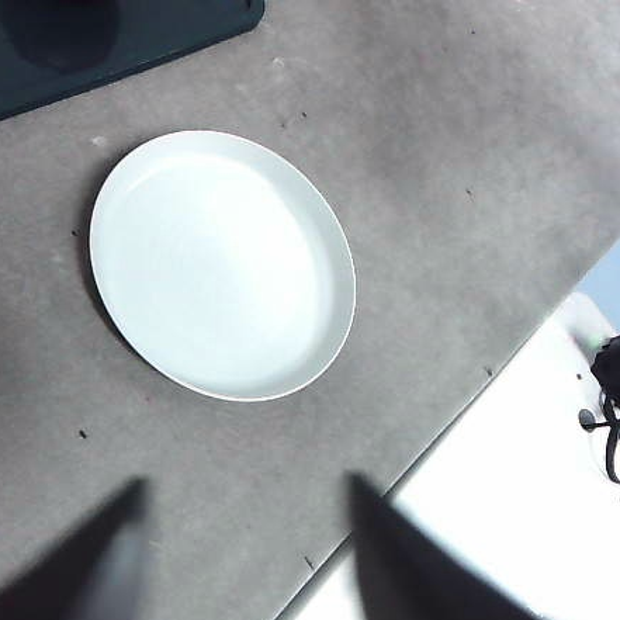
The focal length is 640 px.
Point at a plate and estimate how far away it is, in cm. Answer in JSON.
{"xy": [128, 211], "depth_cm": 40.3}
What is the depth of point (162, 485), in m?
0.37
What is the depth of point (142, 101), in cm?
43.7
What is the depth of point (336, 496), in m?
0.42
